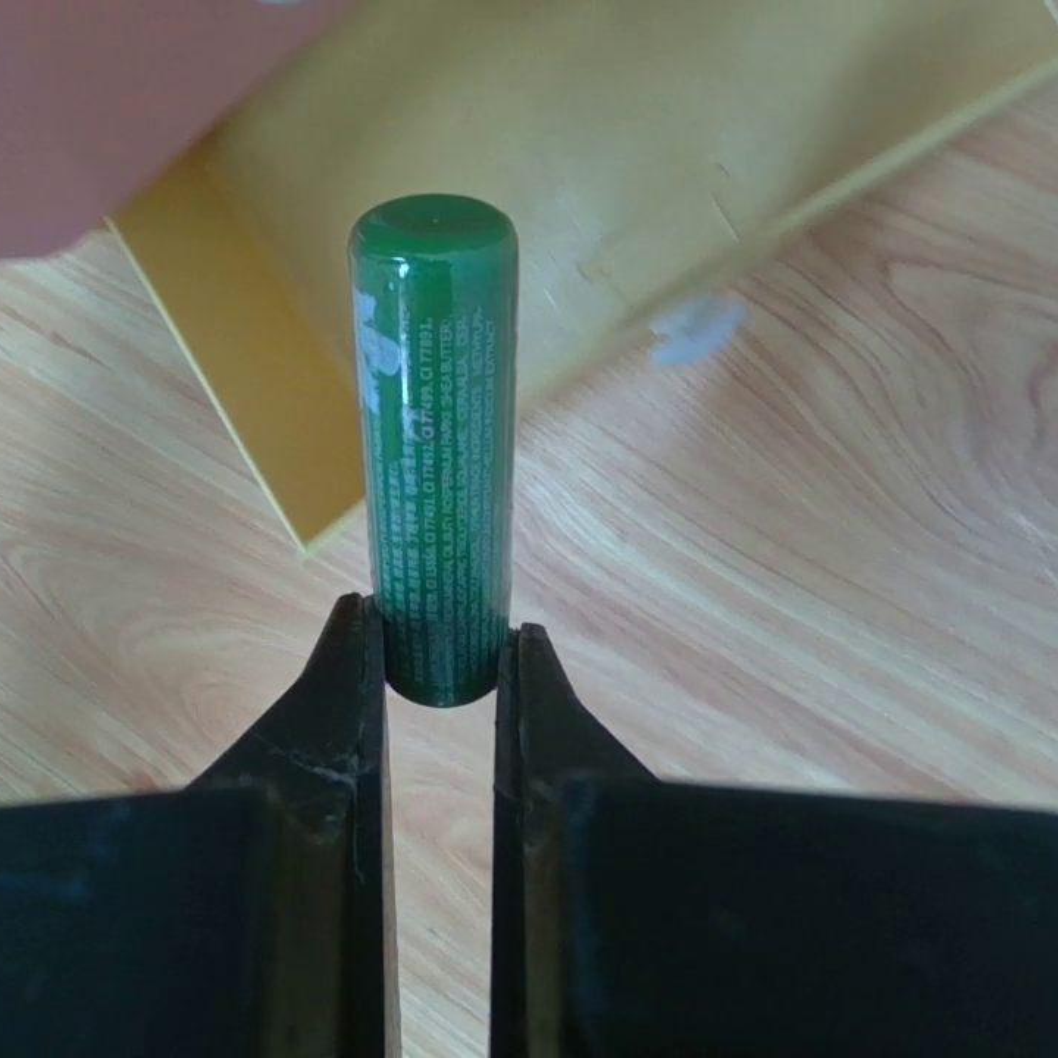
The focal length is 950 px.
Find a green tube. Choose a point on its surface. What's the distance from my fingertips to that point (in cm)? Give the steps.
Where the fingertips would meet: at (456, 635), depth ≈ 14.9 cm
Green tube: at (431, 244), depth ≈ 9.6 cm
Forward = object depth − fingertip depth = 9.6 − 14.9 = -5.3 cm
Right of the fingertips ≈ -0.2 cm
Down from the fingertips ≈ -4.6 cm
Distance = √(forward² + right² + down²) = √((-5.3)² + (-0.2)² + (-4.6)²) = 7.0 cm
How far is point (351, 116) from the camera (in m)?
0.247
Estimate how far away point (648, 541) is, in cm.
24.8
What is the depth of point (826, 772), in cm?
24.7
